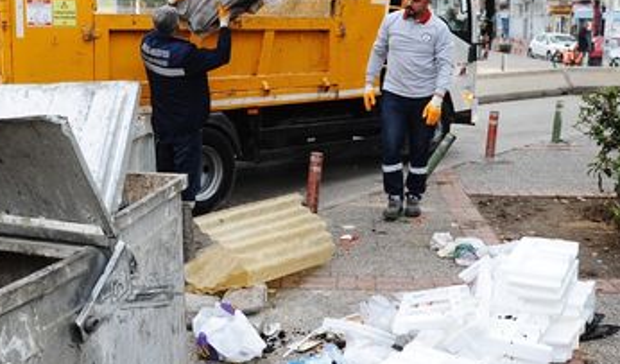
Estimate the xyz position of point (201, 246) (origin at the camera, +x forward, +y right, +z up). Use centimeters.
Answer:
(516, -67, -40)

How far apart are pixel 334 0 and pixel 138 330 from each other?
5.72 metres

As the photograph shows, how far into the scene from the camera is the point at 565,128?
13.9 m

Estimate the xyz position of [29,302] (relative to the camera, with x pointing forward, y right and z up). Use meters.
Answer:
(2.32, -0.79, -0.34)

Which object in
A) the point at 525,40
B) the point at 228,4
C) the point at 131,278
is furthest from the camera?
the point at 525,40

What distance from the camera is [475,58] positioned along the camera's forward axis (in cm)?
1069

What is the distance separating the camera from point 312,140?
8.44 meters

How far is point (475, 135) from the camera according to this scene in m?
13.1

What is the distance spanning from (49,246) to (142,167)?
393 cm

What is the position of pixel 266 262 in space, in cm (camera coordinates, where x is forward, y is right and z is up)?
(520, -27, -49)

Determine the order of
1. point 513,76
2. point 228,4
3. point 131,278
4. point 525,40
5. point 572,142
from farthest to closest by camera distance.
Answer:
point 525,40 → point 513,76 → point 572,142 → point 228,4 → point 131,278

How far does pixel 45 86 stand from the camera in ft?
10.8

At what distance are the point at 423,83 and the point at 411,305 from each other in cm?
282

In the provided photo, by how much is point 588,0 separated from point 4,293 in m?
59.6

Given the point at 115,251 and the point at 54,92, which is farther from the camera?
the point at 54,92

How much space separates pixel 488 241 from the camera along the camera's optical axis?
643cm

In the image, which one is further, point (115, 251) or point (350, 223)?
point (350, 223)

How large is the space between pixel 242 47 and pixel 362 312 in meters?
3.33

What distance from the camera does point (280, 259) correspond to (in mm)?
5306

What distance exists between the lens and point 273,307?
196 inches

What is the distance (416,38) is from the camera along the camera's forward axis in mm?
6819

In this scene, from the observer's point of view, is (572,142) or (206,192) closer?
(206,192)

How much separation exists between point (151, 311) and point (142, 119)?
3.59 metres
